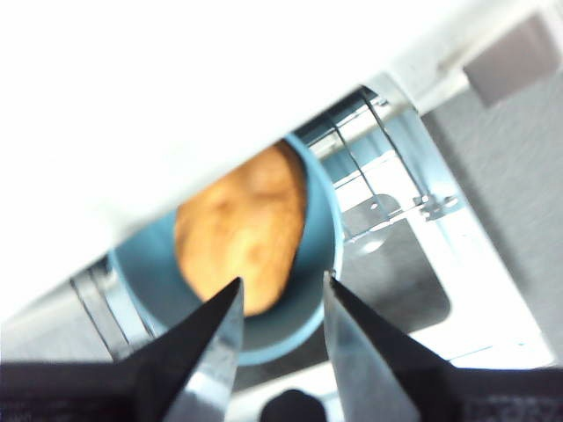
The axial distance from the jaws to the potato at (x=242, y=236) is 1.6 inches.
To bring the tool in line with the potato at (x=242, y=236), nudge it left.
The side-to-side move that centers the gripper on the blue bowl at (x=320, y=229) is 0.6 inches to the right.
